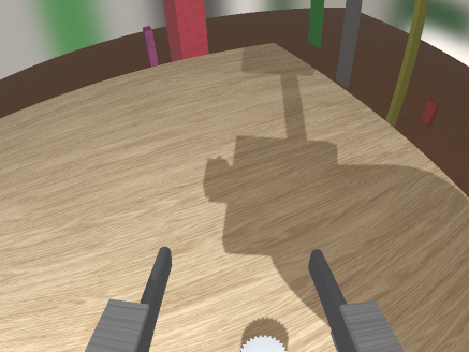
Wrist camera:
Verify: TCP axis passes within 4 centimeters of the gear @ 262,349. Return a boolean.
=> false
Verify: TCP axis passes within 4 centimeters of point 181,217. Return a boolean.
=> false
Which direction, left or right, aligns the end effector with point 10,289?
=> left
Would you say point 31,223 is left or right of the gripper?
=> left
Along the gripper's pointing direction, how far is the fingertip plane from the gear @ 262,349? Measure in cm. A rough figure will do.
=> approximately 2 centimeters
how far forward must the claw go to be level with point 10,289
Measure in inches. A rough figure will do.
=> approximately 3 inches
